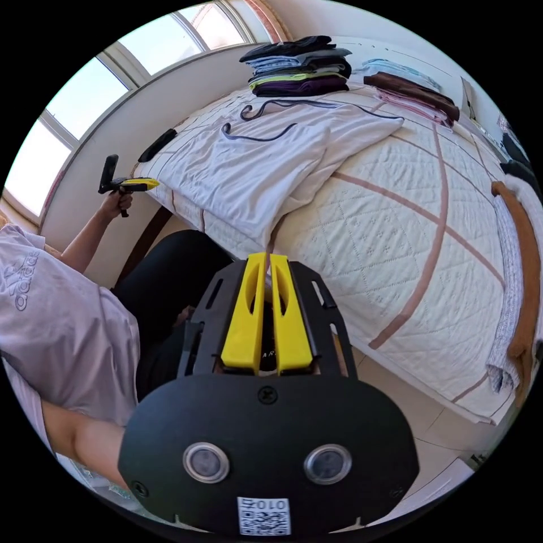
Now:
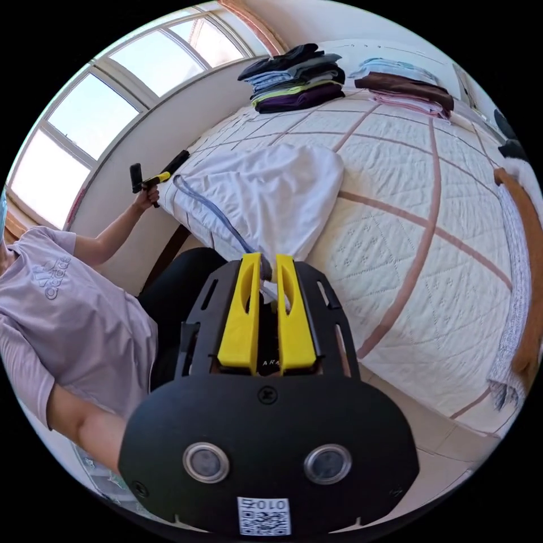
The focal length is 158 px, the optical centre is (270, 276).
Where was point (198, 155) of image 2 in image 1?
[187, 134]
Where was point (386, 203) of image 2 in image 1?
[403, 197]
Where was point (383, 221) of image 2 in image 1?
[402, 214]
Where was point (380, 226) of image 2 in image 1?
[399, 218]
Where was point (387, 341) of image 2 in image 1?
[405, 330]
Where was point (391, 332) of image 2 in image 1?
[409, 321]
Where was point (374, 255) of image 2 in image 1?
[395, 246]
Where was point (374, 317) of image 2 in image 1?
[394, 307]
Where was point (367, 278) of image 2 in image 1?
[390, 268]
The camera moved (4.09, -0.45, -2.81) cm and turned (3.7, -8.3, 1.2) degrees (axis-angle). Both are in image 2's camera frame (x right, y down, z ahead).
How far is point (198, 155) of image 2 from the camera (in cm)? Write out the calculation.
Same point in image 1: (187, 134)
Lens distortion: too large to triangulate
Depth by eye ≈ 59.5 cm
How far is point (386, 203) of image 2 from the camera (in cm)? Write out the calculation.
Same point in image 1: (403, 197)
Lens distortion: too large to triangulate
Depth by eye ≈ 15.0 cm
